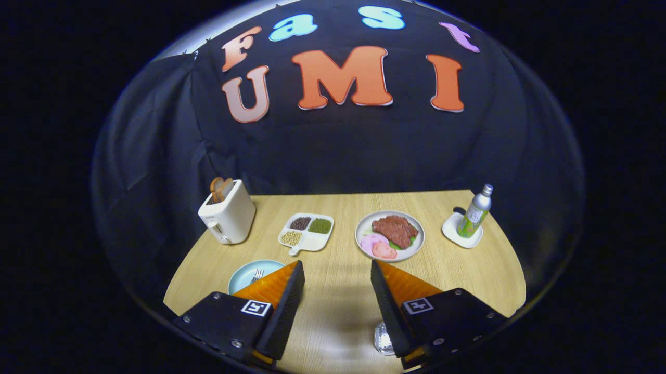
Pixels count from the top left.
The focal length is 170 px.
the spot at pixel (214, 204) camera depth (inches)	18.2
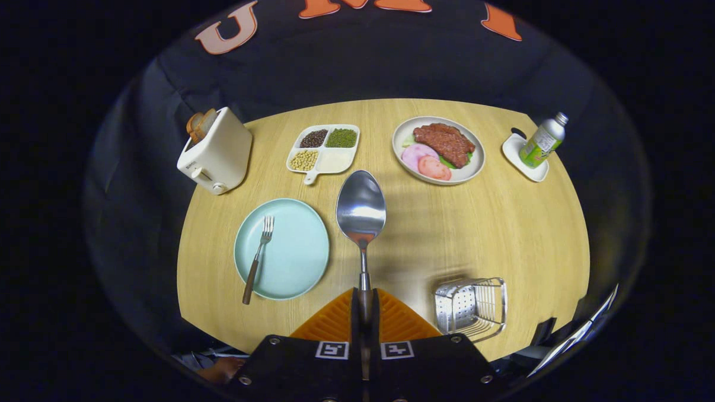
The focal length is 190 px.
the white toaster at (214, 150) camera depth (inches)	12.6
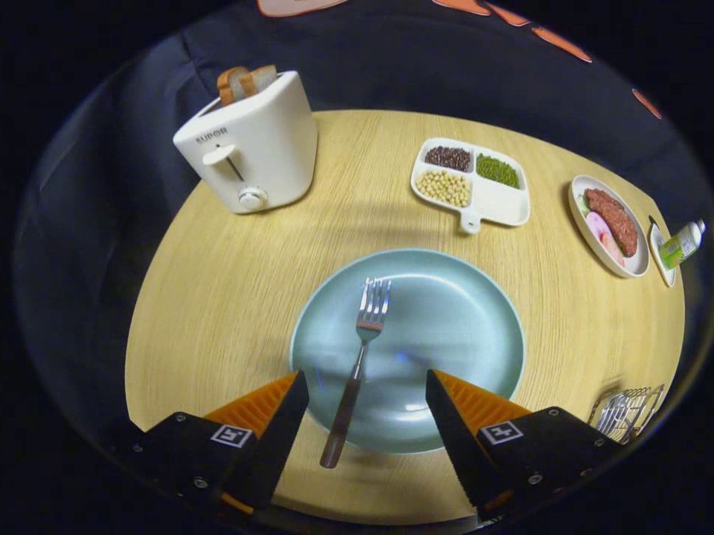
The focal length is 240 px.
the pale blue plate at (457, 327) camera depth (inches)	8.1
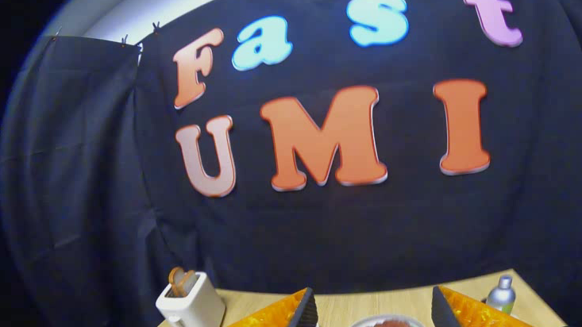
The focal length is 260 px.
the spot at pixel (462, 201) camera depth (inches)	25.4
